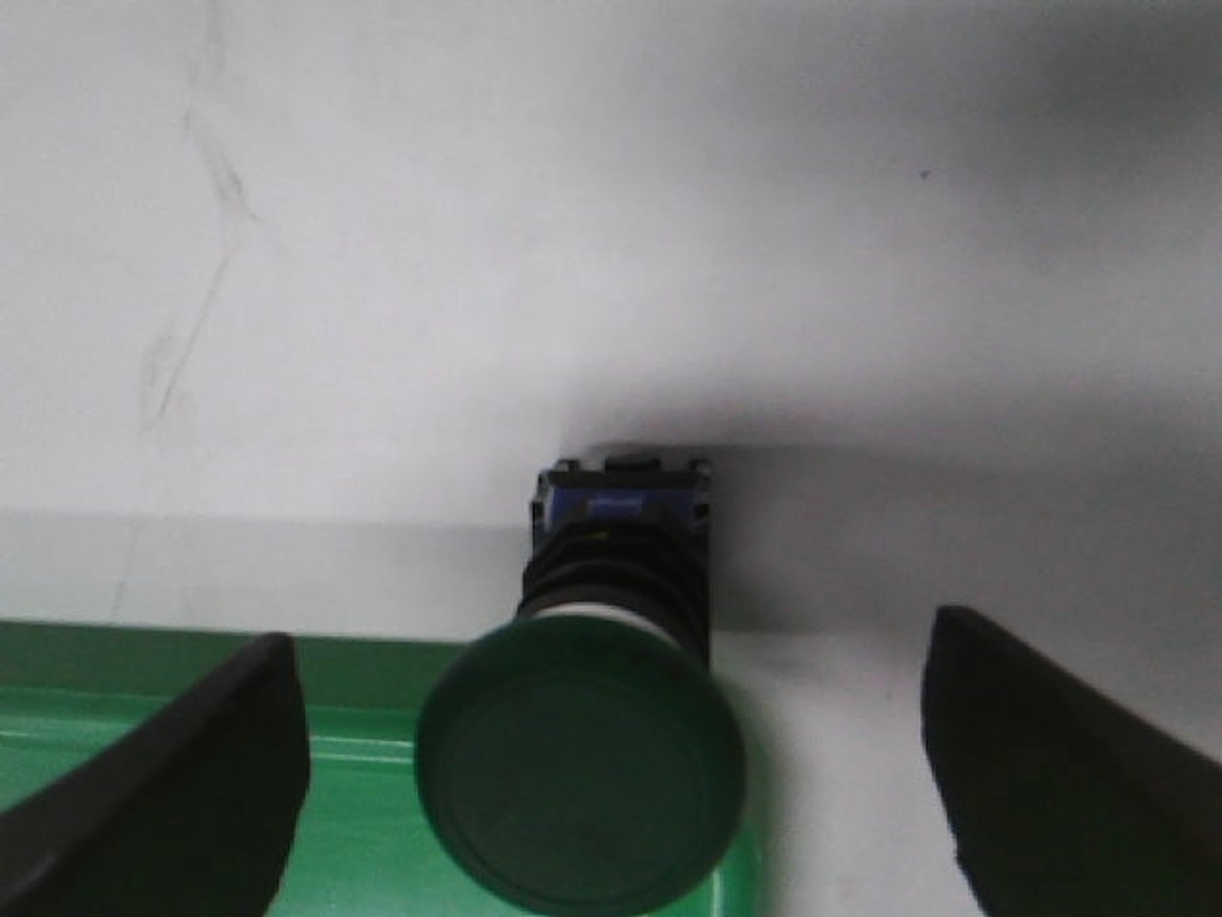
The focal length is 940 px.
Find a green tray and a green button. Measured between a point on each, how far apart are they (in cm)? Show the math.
Green tray: pixel (79, 686), depth: about 19.9 cm
Green button: pixel (583, 763), depth: about 10.7 cm
Difference across the image: about 10.9 cm
Depth difference = 19.9 - 10.7 = 9.2 cm
Distance = sqrt(difference across the image^2 + depth difference^2) = sqrt(10.9^2 + 9.2^2) = 14.3 cm
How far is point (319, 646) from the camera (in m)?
0.19
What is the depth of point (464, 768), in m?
0.11
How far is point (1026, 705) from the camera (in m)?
0.09
